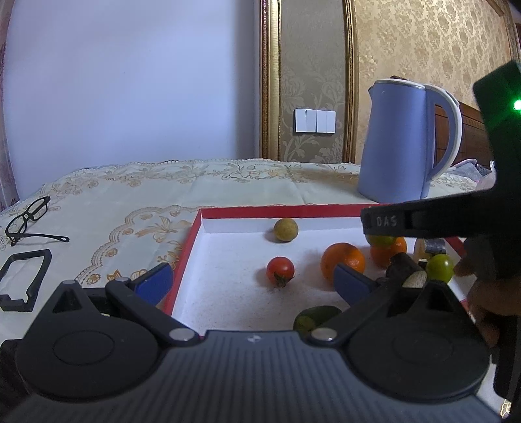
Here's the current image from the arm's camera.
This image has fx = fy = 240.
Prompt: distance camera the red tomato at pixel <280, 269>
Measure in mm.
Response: It's 215 millimetres away.

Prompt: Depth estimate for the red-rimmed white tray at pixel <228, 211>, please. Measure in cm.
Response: Around 30.4 centimetres.

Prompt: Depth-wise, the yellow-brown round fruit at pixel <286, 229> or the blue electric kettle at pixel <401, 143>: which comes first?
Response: It looks like the yellow-brown round fruit is nearer.

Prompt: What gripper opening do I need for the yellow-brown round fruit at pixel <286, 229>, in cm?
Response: I'd estimate 3.1 centimetres.

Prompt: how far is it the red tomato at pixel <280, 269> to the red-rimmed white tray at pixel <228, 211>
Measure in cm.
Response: Just about 11.7 centimetres.

